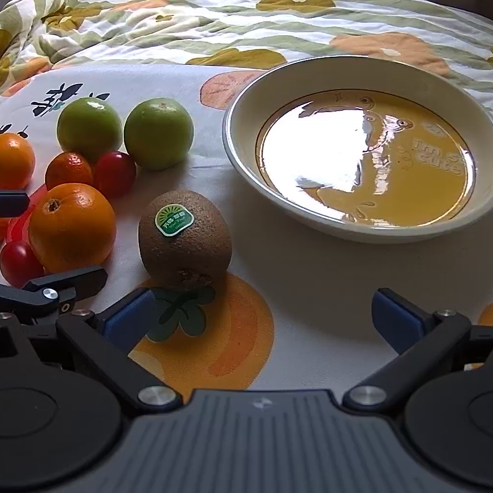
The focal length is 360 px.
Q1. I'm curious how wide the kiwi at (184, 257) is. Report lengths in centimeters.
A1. approx. 4.8 cm

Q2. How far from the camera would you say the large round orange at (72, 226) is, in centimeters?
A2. approx. 18.3 cm

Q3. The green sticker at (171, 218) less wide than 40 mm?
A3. yes

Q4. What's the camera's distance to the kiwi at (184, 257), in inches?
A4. approx. 6.8 in

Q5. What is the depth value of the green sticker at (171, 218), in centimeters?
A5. approx. 18.1 cm

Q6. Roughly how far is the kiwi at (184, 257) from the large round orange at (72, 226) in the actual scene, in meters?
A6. approx. 0.071 m

